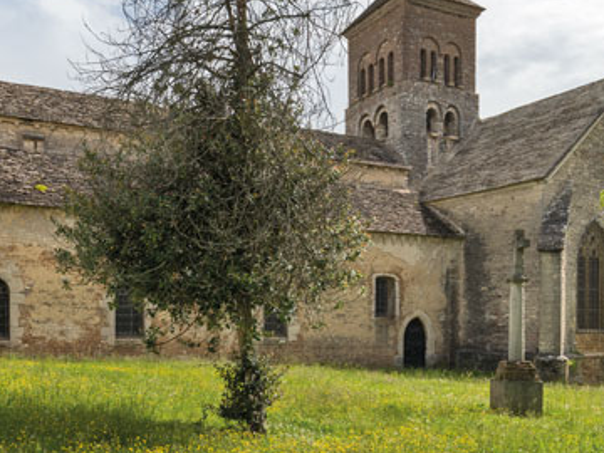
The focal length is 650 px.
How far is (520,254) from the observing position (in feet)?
48.5

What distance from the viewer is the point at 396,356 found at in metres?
23.6

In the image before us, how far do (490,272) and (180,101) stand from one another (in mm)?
16818

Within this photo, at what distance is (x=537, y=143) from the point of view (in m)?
24.2

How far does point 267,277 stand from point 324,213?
4.59 feet

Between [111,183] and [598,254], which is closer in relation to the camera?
[111,183]

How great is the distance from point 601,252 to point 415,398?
12.6m

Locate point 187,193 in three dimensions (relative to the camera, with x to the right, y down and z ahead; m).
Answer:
(-1.61, -0.47, 8.96)

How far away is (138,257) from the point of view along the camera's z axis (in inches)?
355

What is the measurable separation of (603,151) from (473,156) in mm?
5114

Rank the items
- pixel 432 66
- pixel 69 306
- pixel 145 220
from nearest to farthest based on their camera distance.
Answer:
pixel 145 220 → pixel 69 306 → pixel 432 66

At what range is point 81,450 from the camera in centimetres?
782

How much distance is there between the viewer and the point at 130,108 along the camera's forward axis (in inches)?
396

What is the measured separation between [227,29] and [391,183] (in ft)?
66.2

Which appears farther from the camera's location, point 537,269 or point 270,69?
point 537,269

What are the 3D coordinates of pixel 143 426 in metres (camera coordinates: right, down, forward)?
(-2.28, 2.83, 9.43)

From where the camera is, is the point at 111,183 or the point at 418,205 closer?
the point at 111,183

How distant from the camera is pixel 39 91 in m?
23.1

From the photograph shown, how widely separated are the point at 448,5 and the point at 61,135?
65.0 ft

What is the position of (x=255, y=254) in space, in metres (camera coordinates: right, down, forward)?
(-0.64, 0.35, 8.80)

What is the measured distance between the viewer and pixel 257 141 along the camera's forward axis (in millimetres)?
9181

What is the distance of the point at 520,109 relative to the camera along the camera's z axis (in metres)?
27.9

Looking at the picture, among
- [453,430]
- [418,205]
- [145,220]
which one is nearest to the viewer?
[145,220]
